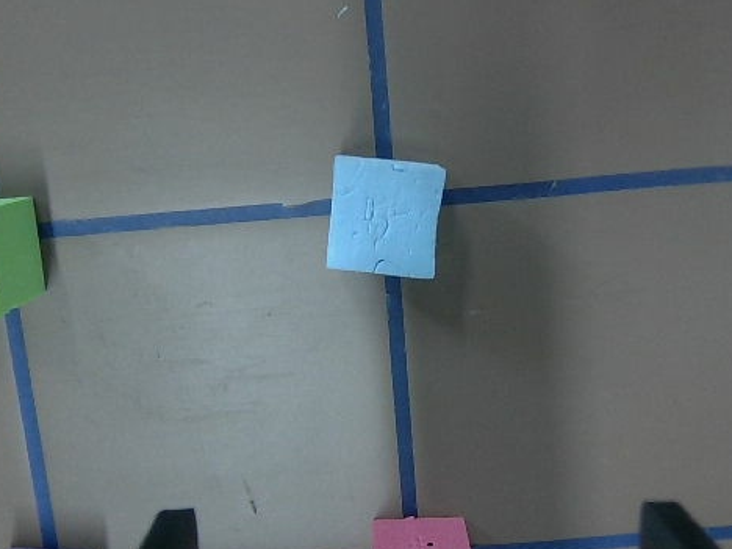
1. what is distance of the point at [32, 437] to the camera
approx. 47.0 centimeters
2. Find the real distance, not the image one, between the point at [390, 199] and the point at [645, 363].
approx. 20.5 centimeters
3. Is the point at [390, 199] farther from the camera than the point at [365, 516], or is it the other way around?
the point at [365, 516]
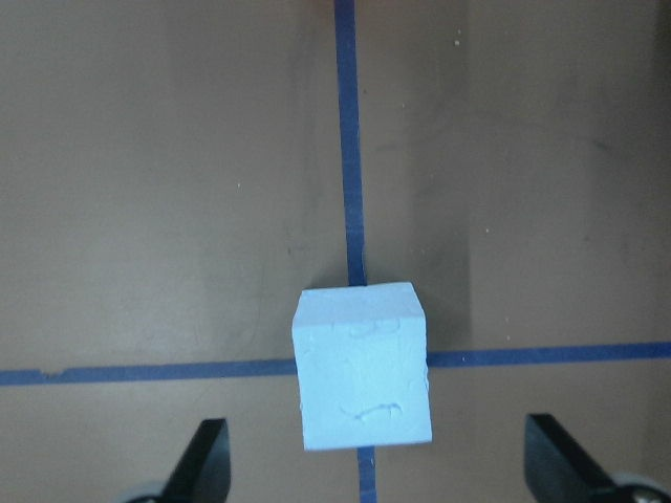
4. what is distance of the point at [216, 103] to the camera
approx. 24.9 centimeters
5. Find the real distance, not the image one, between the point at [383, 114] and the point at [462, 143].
approx. 4.3 centimeters
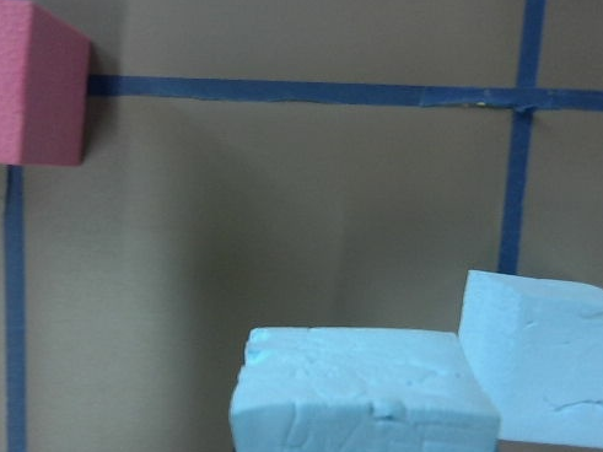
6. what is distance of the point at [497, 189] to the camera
approx. 27.9 centimeters
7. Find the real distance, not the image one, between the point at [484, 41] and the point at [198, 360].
approx. 20.9 centimeters
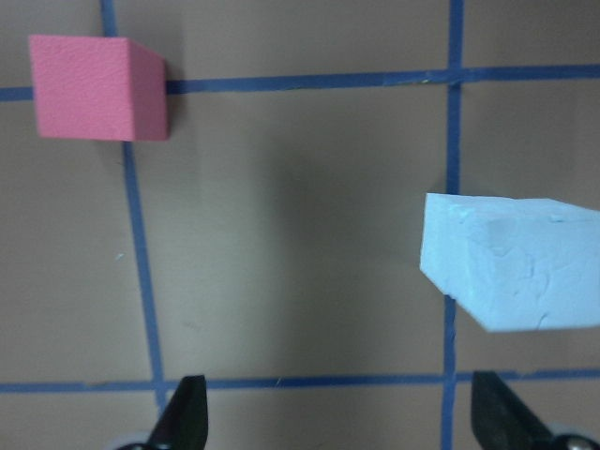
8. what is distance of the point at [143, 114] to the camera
approx. 31.1 centimeters
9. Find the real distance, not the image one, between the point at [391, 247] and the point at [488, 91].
approx. 14.6 centimeters
